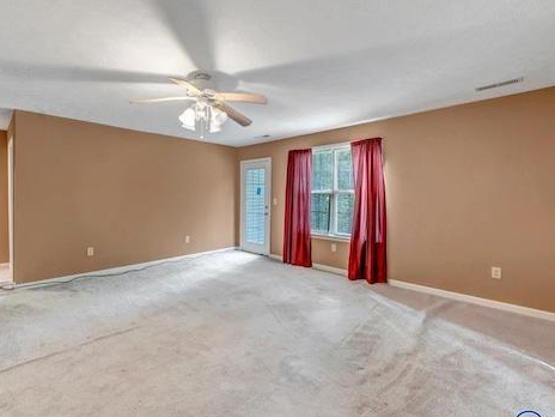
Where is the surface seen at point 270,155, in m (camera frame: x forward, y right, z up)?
(5.73, -0.16, 1.06)

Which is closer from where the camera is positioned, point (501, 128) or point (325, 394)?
point (325, 394)

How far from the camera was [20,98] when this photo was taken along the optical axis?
3.08 metres

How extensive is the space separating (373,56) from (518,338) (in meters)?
2.72

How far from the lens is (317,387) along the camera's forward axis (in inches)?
77.3

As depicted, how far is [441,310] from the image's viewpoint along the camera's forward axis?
3367 mm

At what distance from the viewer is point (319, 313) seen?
319 centimetres

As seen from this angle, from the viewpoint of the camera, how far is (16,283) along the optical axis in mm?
3558

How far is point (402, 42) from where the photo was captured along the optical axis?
2.12 metres

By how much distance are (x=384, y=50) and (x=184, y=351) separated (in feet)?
9.15

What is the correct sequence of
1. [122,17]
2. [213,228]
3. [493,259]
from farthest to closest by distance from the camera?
[213,228] → [493,259] → [122,17]

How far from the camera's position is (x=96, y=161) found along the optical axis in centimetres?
422

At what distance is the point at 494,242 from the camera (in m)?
3.48

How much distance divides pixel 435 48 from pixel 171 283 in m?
3.91

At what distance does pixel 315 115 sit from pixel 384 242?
2.01m

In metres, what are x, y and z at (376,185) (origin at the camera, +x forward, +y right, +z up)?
(4.26, 1.37, 0.34)

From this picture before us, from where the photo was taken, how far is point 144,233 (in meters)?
4.83

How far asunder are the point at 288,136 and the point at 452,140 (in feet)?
8.28

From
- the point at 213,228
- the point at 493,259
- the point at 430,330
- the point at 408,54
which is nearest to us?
the point at 408,54

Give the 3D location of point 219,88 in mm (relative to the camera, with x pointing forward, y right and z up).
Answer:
(2787, -583, 1186)

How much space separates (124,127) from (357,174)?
371 cm

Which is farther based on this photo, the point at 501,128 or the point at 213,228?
the point at 213,228

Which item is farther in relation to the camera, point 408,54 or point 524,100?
point 524,100
